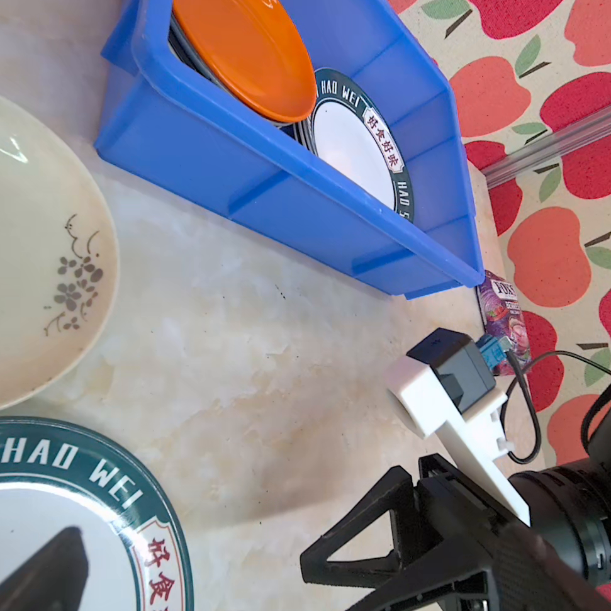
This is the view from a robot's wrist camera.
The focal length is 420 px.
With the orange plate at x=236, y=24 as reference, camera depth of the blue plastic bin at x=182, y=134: closer.
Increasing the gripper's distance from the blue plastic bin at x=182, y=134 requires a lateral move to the right.
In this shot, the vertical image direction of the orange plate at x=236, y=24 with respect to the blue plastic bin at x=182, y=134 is up.
